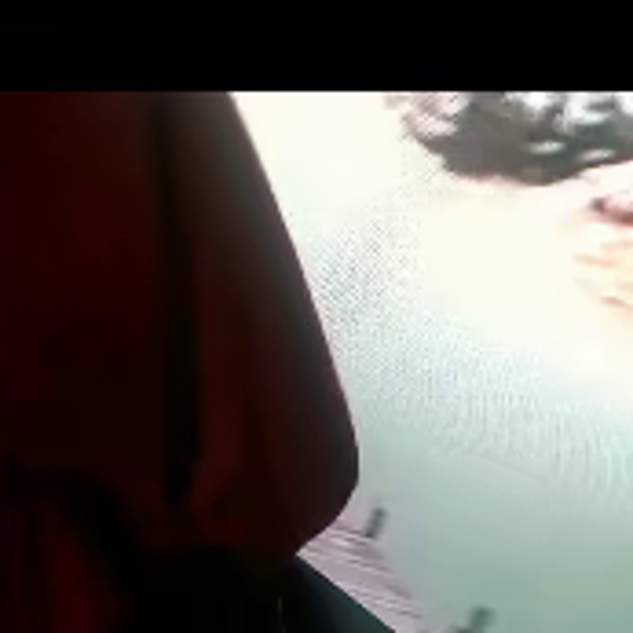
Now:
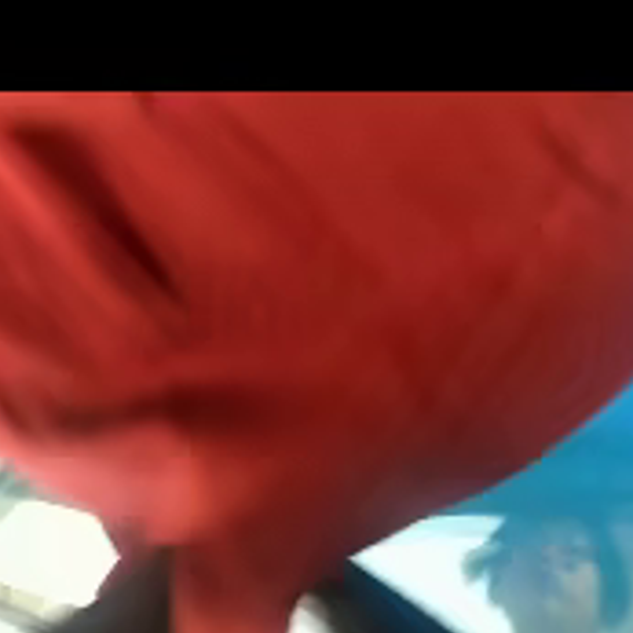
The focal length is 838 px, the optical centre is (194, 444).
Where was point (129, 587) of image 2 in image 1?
on the gripper
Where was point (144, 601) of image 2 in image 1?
on the gripper
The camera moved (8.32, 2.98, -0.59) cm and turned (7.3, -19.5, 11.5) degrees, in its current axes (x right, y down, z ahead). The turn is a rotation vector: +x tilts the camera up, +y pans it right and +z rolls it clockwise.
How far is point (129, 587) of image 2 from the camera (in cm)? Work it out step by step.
In image 1: it moves with the camera, so can't triangulate
Depth by eye ≈ 14.0 cm
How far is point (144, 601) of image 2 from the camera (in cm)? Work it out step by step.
In image 1: it moves with the camera, so can't triangulate
Depth by eye ≈ 13.3 cm
